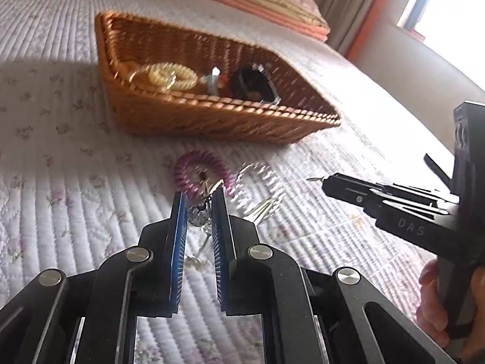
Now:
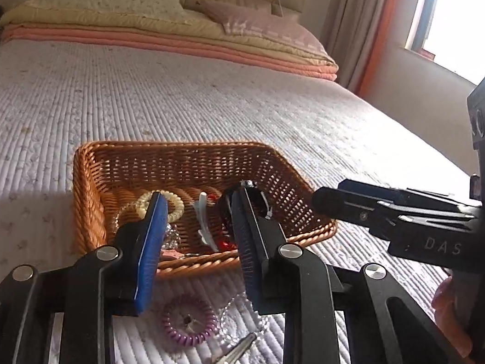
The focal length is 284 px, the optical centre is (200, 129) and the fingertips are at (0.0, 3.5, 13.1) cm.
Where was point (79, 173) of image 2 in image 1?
[98, 33]
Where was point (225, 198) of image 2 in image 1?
[234, 78]
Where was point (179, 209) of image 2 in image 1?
[192, 79]
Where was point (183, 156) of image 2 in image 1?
[196, 41]
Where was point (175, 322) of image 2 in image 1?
[189, 177]
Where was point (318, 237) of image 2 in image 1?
[323, 120]
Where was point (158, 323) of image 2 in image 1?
[171, 178]
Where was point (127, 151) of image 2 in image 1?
[144, 25]
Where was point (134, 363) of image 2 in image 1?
[144, 216]
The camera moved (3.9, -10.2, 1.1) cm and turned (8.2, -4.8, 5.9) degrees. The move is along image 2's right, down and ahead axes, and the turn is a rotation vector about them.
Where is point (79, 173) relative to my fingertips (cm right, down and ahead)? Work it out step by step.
Match in image 1: (98, 33)
Lens distortion: too large to triangulate
Depth ≈ 27.3 cm
Right of the camera ≈ -12.5 cm
Down from the camera ≈ 4.5 cm
From the fingertips = (right, down, depth) - fingertips = (-12.5, 4.5, 27.3) - (0.0, 3.5, 13.1) = (-12.5, 1.0, 14.2) cm
Is that point where the fingertips would close? no
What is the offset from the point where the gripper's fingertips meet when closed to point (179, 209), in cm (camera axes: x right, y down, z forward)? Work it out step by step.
Match in image 1: (192, 79)
Lens distortion: small
Without the rotation = (192, 79) rotated by (-8.2, 4.8, -5.9) degrees = (213, 120)
Shift in y = 120 - 209 = -89 px
Pixels from centre = 120 - 129 = -9 px
Depth = (focal length × move down - pixels from centre × move ahead) / shift = (284 × (-10.2) - (-9) × 1.1) / (-89) = (-2896.8 - (-9.9)) / (-89) = -2886.9 / (-89) = 32.4 cm
Right of the camera ≈ -2.5 cm
Down from the camera ≈ 9.4 cm
From the fingertips = (right, down, depth) - fingertips = (-2.5, 9.4, 32.4) - (0.0, 3.5, 13.1) = (-2.5, 5.9, 19.3) cm
Is that point where the fingertips would close? no
